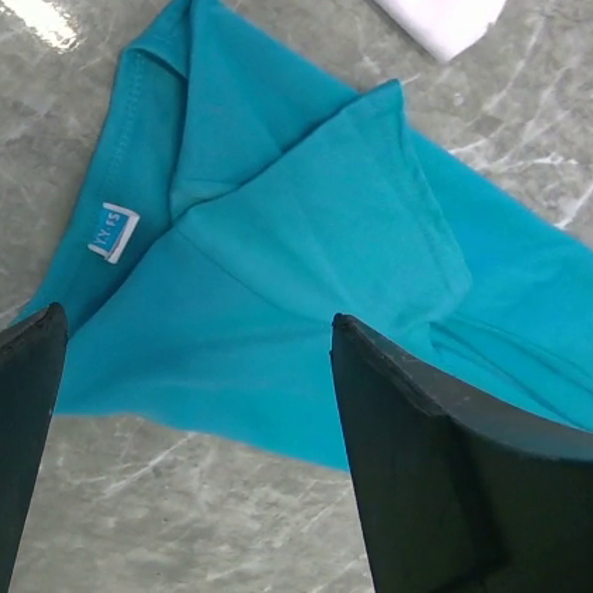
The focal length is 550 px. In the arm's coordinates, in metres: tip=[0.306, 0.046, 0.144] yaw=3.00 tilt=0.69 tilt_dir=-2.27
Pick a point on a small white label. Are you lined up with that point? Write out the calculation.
Small white label: at (112, 229)
Where the gripper would land, going straight down: (100, 218)
Gap right in the image ≈ 0.005 m
Gap up in the image ≈ -0.005 m
Image right, in the arm's axes = (cos(yaw), sin(yaw)) = (cos(3.00), sin(3.00)) = (-0.990, 0.141)
Image up, in the arm's axes = (-sin(yaw), cos(yaw)) = (-0.141, -0.990)
Move = gap right · image right + gap up · image up = 0.005 · (-0.990, 0.141) + (-0.005) · (-0.141, -0.990) = (-0.004, 0.006) m
Goal = tip + move = (0.306, 0.046) + (-0.004, 0.006) = (0.302, 0.052) m
Distance to move = √((-0.004)² + 0.006²) = 0.007 m
Lined up (within 0.02 m)? 0.007 < 0.02, so yes
